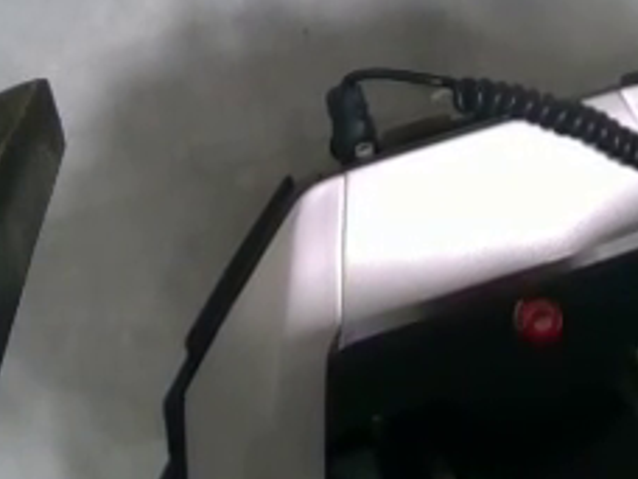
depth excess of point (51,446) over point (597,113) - 0.230m.
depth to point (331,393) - 0.594m.
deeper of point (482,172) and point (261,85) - Point (261,85).
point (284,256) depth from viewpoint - 0.566m.
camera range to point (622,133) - 0.573m.
